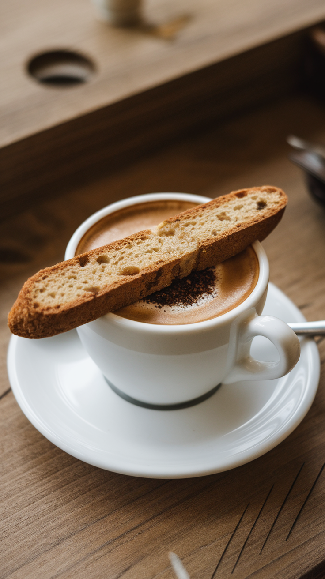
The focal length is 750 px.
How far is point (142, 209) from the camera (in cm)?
38.6
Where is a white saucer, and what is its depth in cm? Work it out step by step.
Pixel: (159, 432)
Endpoints: (20, 404), (307, 411)
Apparent span = sqrt((307 - 20)**2 + (411 - 404)**2) = 287 px
Real span ~ 13.4 cm
Depth = focal length * real span / apparent span = 750 * 13.4 / 287 = 35.0 cm
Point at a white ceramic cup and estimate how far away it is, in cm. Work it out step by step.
Pixel: (185, 345)
Endpoints: (77, 328), (297, 356)
Apparent span = sqrt((297 - 77)**2 + (356 - 328)**2) = 222 px
Real span ~ 9.8 cm
Depth = focal length * real span / apparent span = 750 * 9.8 / 222 = 33.1 cm
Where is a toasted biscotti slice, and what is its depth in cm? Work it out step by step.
Pixel: (142, 263)
Endpoints: (8, 323), (286, 198)
Apparent span = sqrt((286 - 8)**2 + (323 - 198)**2) = 305 px
Real span ~ 13.9 cm
Depth = focal length * real span / apparent span = 750 * 13.9 / 305 = 34.2 cm
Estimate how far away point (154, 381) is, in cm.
33.5
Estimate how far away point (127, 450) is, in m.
0.332
